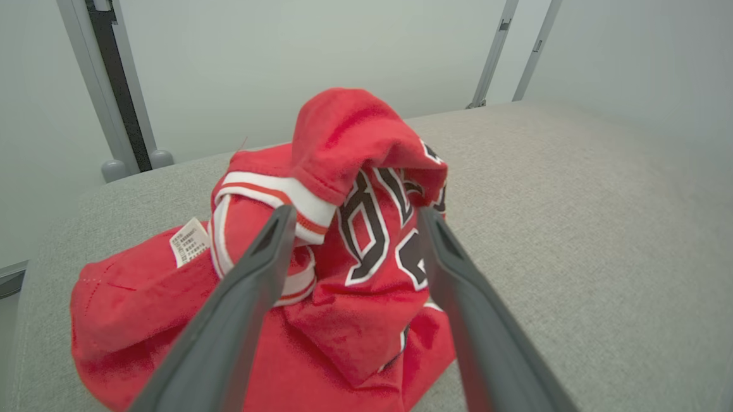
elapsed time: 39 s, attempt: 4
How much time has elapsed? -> The elapsed time is 39 s.
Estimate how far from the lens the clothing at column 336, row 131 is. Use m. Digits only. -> 0.123
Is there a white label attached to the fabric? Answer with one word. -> Yes
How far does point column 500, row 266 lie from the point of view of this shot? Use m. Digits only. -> 0.274
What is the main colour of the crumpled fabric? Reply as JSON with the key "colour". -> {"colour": "red"}
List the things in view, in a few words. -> Crumpled garment, grey surface, pale panels, two gripper fingers
